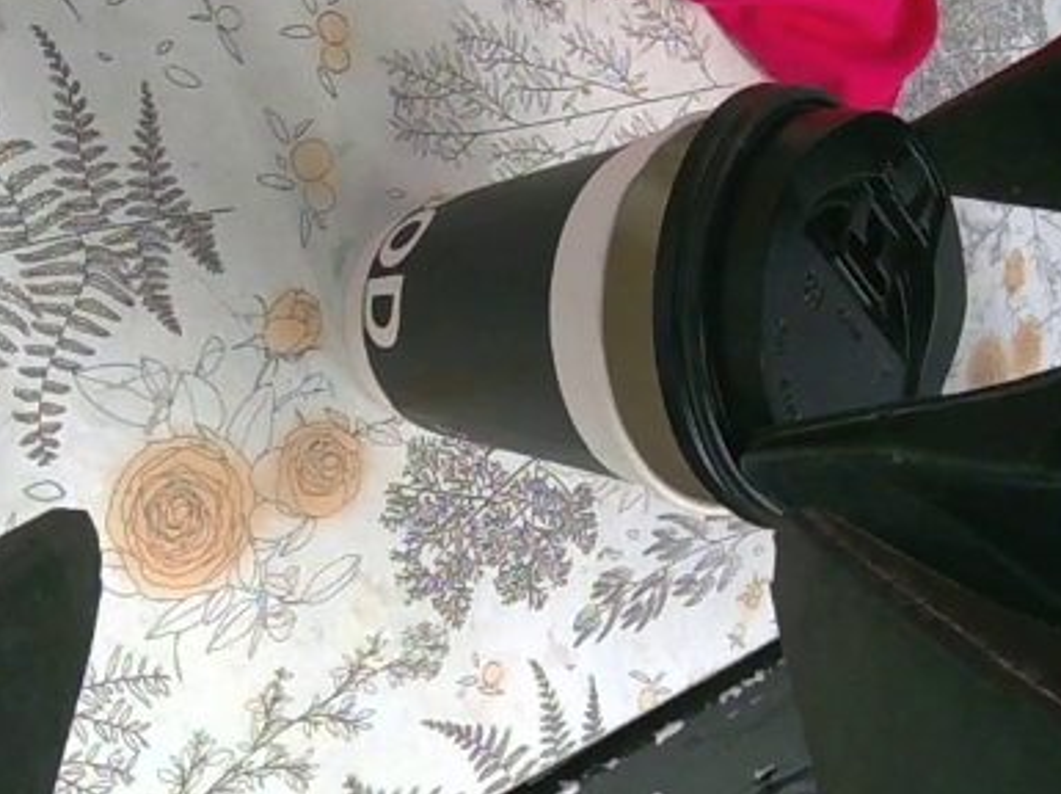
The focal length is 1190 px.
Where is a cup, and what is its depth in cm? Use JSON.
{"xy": [682, 290], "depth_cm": 21.5}
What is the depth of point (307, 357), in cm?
31.8
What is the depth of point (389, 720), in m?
0.337
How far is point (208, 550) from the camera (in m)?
0.301
